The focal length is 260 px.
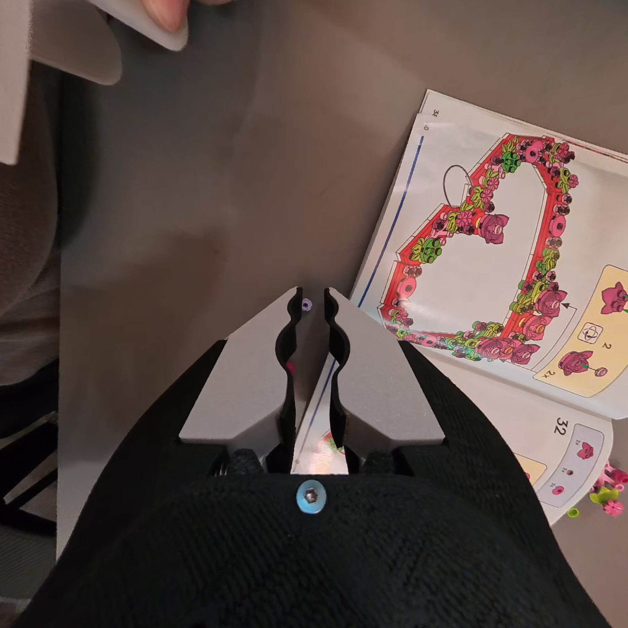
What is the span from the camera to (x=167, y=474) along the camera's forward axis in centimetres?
5.7

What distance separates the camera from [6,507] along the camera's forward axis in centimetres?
26.4

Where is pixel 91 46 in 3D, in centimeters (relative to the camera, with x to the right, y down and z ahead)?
(-7.8, -9.3, 9.2)

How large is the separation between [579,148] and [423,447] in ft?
0.564

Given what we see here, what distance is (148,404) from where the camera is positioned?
7.40 inches

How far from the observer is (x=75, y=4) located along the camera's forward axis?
87 millimetres

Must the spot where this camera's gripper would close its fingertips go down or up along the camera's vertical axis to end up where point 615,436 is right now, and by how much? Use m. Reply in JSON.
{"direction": "down", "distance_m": 0.087}

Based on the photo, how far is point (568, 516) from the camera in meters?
0.171

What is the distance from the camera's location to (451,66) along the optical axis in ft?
0.436

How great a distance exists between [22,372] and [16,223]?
6.08 inches

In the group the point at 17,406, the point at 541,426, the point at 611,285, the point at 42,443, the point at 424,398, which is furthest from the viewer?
the point at 42,443

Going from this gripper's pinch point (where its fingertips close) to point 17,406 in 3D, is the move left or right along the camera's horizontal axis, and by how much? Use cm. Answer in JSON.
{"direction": "left", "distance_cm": 30.7}

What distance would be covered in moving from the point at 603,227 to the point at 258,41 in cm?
20.0

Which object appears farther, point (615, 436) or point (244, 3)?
point (615, 436)

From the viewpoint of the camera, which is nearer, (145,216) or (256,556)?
(256,556)

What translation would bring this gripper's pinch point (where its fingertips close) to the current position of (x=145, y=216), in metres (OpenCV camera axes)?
(-0.104, -0.047, 0.010)

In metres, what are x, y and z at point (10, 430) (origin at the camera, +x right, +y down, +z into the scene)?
(-0.318, 0.122, 0.276)

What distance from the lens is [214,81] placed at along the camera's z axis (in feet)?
0.475

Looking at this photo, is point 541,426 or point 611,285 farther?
point 541,426

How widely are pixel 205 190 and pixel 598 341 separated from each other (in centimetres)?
22.8

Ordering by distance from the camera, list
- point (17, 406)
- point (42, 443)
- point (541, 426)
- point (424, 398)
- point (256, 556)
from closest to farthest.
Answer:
point (256, 556) → point (424, 398) → point (541, 426) → point (17, 406) → point (42, 443)

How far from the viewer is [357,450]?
0.075 m

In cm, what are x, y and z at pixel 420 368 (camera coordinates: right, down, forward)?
(3.4, 1.7, 8.4)

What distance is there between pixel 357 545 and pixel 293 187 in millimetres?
156

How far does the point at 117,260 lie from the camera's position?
0.559ft

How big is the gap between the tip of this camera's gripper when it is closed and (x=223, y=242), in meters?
0.063

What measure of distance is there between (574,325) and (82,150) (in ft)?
0.959
